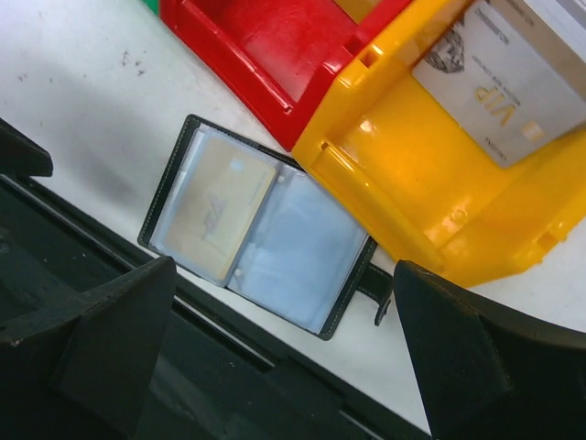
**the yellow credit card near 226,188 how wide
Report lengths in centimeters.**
5.4 centimeters

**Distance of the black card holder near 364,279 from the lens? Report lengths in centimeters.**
23.9 centimeters

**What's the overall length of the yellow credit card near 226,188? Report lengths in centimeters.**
8.8 centimeters

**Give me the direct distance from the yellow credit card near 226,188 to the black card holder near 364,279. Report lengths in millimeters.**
111 millimeters

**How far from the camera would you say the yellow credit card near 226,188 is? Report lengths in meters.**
0.247 meters

